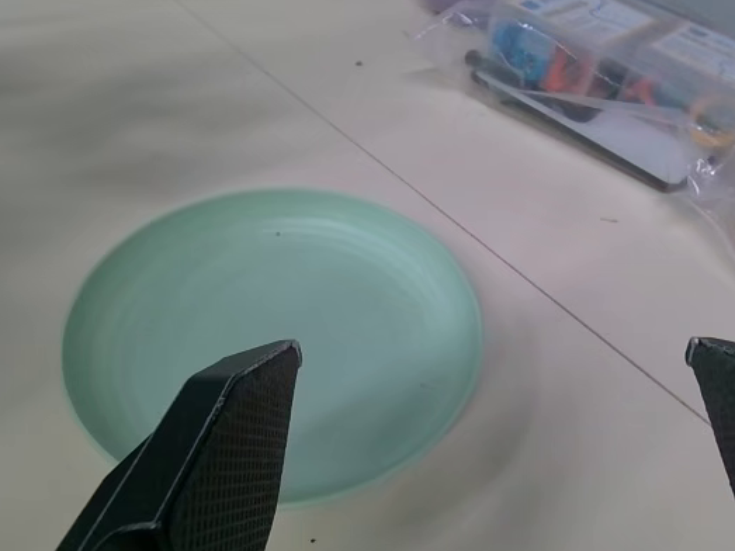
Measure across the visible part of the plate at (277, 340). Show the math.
True size ≈ 19.7 cm
Endpoints: (82, 289), (472, 391)
Size in pixels = √((472 - 82)² + (391 - 289)²) = 403 px
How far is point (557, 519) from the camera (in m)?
0.244
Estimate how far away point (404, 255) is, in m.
0.324
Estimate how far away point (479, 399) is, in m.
0.281
